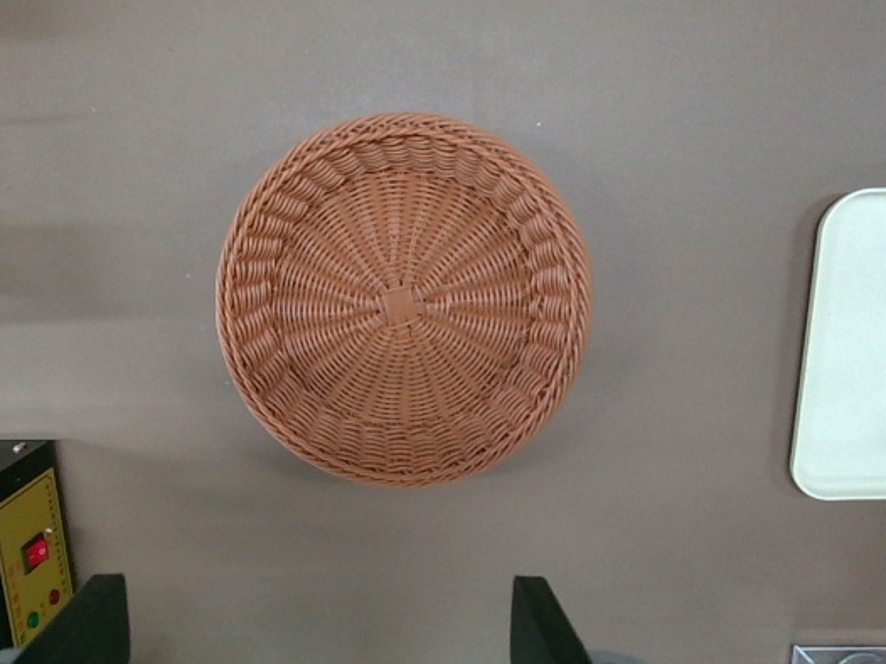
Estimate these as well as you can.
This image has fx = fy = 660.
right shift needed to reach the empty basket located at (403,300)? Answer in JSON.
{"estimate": true}
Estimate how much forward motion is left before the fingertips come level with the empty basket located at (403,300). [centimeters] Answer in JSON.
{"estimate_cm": 40.3}
